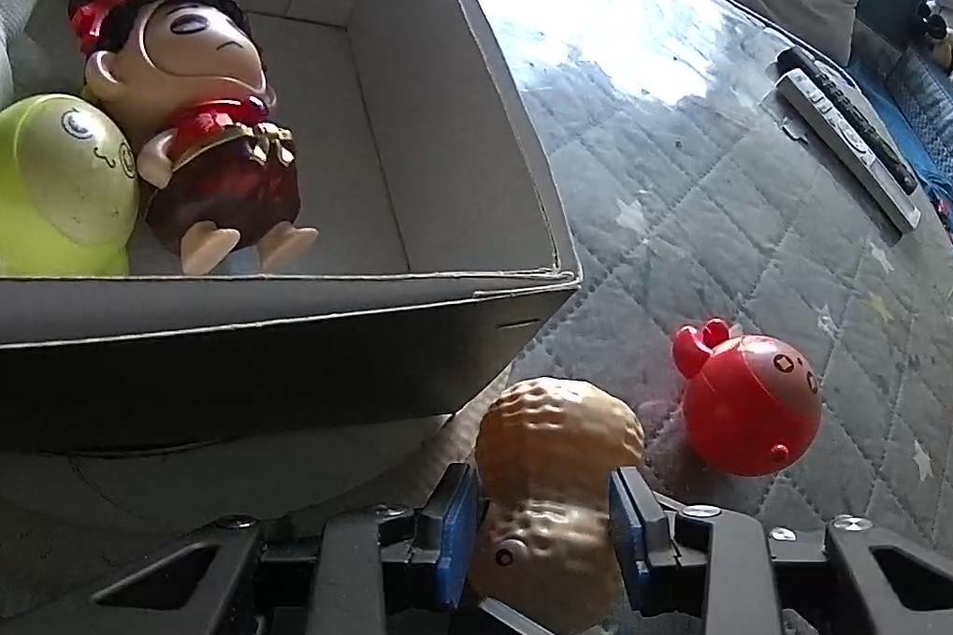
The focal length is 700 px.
Of the red round toy near column 749, row 393 and the green toy near column 42, row 194, the one sitting further away is the red round toy.
In camera coordinates, the red-dressed doll near column 172, row 55 has a depth of 15.4 centimetres.
The real-world width of the red round toy near column 749, row 393 is close to 4.6 centimetres.
The distance separating the red round toy near column 749, row 393 and the red-dressed doll near column 172, row 55 is roughly 19.6 centimetres.
